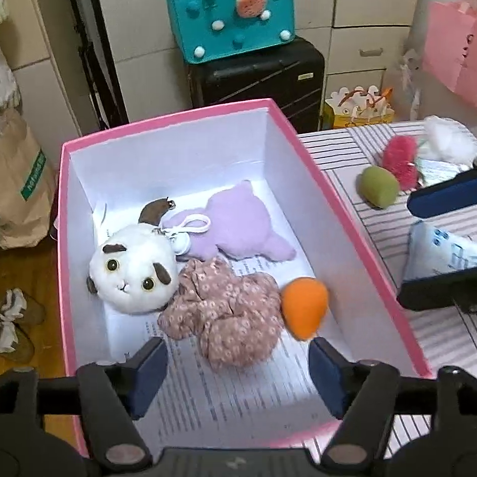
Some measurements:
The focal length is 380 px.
Operator: In the camera view, does sliding the orange sponge seen at column 303, row 305 toward the green sponge seen at column 379, row 186 mean moving it left or right?
Robot: right
Operator: If someone pokes the right side of the purple plush from the camera's perspective, does it slide farther or closer with respect to the green sponge seen at column 379, row 186?
Robot: farther
Operator: Measuring how far the blue-printed packet seen at column 447, row 253 is from the orange sponge seen at column 303, row 305, with the tape's end hooked on the orange sponge seen at column 303, row 305, which way does the tape run across the photo: left or right?
Robot: right
Operator: To look directly at the blue-printed packet seen at column 447, row 253, should a person facing the camera head-on turn left or right?
Robot: left
